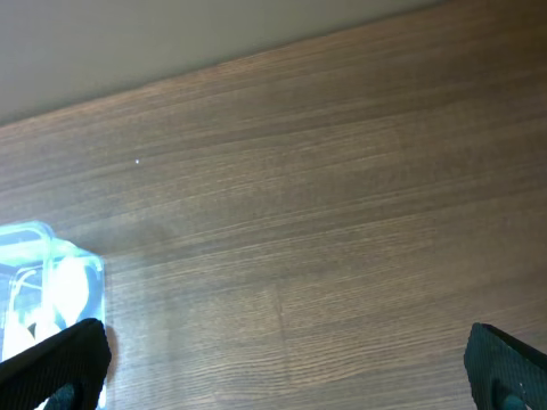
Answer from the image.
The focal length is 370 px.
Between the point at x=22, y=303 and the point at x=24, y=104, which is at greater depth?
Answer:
point at x=24, y=104
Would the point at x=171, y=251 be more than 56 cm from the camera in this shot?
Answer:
no
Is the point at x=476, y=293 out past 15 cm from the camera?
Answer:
yes
